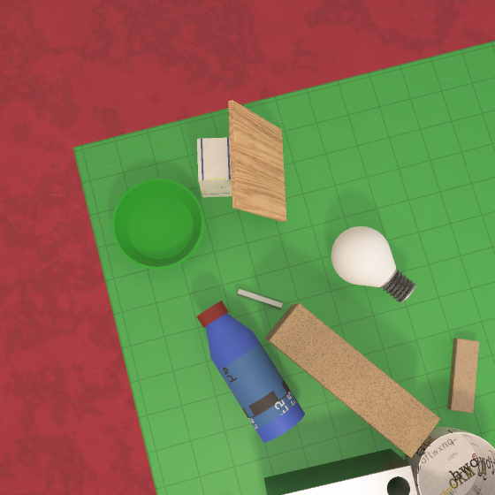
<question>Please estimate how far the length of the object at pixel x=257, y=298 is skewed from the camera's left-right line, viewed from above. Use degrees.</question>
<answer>18 degrees</answer>
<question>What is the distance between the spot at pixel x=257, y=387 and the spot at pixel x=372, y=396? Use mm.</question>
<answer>105 millimetres</answer>
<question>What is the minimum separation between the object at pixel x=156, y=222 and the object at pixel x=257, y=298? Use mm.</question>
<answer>59 millimetres</answer>
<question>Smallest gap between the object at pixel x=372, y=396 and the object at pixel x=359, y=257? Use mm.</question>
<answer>51 millimetres</answer>
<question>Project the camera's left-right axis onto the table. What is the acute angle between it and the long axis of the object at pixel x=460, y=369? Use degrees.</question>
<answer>82 degrees</answer>
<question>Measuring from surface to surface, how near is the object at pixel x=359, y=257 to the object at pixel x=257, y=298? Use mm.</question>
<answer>62 millimetres</answer>
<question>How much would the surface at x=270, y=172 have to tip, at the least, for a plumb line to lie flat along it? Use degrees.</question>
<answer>31 degrees</answer>
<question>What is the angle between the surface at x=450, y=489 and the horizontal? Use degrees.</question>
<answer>0 degrees</answer>
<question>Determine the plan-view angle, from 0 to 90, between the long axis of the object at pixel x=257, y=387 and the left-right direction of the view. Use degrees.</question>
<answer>57 degrees</answer>
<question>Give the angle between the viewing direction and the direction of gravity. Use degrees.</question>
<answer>7 degrees</answer>
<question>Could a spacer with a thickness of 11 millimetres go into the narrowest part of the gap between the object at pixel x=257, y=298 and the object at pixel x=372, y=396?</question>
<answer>no</answer>
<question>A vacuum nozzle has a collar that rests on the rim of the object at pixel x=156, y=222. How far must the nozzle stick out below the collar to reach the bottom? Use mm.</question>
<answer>18 millimetres</answer>
